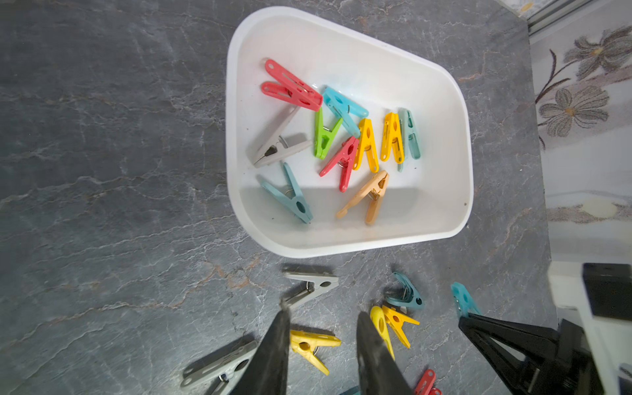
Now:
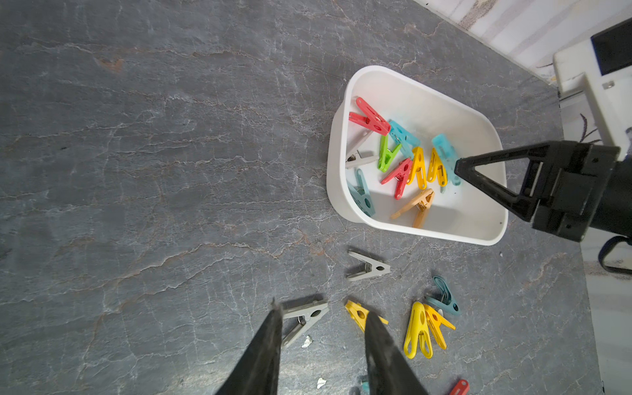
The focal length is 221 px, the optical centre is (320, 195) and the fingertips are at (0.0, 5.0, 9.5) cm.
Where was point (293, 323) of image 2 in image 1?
[214, 381]
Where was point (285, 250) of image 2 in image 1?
[189, 295]
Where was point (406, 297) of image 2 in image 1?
[363, 304]
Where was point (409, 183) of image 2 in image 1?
[357, 167]
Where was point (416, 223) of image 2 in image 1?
[369, 216]
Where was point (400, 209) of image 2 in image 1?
[346, 204]
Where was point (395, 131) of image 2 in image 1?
[333, 101]
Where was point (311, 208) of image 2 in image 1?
[223, 228]
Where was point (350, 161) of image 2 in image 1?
[270, 155]
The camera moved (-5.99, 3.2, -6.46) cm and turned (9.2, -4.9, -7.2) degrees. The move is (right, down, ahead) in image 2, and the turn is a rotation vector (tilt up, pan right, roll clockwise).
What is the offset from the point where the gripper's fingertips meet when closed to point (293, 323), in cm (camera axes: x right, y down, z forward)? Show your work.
Match in image 1: (214, 381)
Lens distortion: small
Corrected for the turn = (214, 381) rotated by (-9.2, 4.9, 7.2) degrees = (195, 424)
Shift in y = 424 - 323 = 101 px
Pixels from centre = 424 - 195 = 229 px
Depth = (focal length * move down - pixels from centre * move ahead) / shift = (221 * 3.2 - 229 * (-6.46)) / 101 = (707.2 - (-1479.34)) / 101 = 2186.54 / 101 = 21.6 cm
Right of the camera ~ -2.7 cm
Down from the camera ~ 11.7 cm
Offset = (right, down, depth) - fingertips = (-2.7, 11.7, 21.6) - (0.0, 5.0, 9.5) = (-2.7, 6.7, 12.1) cm
Would closing now pinch that exact spot? no
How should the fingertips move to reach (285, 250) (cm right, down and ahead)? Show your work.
Match in image 1: (189, 295)
Lens distortion: small
Corrected for the turn = (189, 295) rotated by (-9.2, 4.9, 7.2) degrees = (190, 318)
Shift in x = 190 - 285 = -95 px
Pixels from centre = 190 - 320 = -130 px
Depth = (focal length * move right - pixels from centre * move ahead) / shift = (221 * (-5.99) - (-130) * (-6.46)) / (-95) = (-1323.79 - 839.8) / (-95) = -2163.59 / (-95) = 22.8 cm
Right of the camera ~ -3.6 cm
Down from the camera ~ 5.4 cm
Offset = (right, down, depth) - fingertips = (-3.6, 5.4, 22.8) - (0.0, 5.0, 9.5) = (-3.6, 0.4, 13.3) cm
Would closing now pinch that exact spot? no
